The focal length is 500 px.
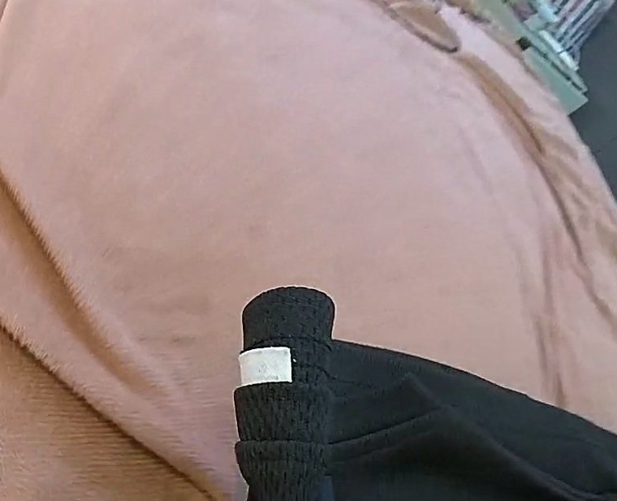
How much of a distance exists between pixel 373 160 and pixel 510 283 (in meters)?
0.12

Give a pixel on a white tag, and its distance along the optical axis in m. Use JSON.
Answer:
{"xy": [266, 366], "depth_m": 0.107}

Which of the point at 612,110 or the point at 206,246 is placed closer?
the point at 206,246

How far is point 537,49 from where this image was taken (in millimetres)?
1253

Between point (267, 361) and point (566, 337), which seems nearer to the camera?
point (267, 361)

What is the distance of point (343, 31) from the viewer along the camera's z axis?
1.288ft

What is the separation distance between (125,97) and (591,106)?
165.2 cm

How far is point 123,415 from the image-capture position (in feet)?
0.45

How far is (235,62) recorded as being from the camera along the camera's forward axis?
10.86 inches

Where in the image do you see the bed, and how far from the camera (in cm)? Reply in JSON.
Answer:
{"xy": [136, 139], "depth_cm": 20.3}

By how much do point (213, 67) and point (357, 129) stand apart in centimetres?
9.7

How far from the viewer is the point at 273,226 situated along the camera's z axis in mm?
218

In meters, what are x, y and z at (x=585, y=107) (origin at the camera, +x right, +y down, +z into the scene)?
(0.917, -0.524, 1.455)

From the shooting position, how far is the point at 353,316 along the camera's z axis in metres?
0.21

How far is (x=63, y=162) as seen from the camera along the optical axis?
0.572 feet

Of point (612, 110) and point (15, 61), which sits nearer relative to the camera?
point (15, 61)

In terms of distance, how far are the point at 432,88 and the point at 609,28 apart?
1.46 meters

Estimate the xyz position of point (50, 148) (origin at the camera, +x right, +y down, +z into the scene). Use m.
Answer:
(-0.098, -0.044, 0.174)

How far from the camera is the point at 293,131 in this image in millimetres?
267
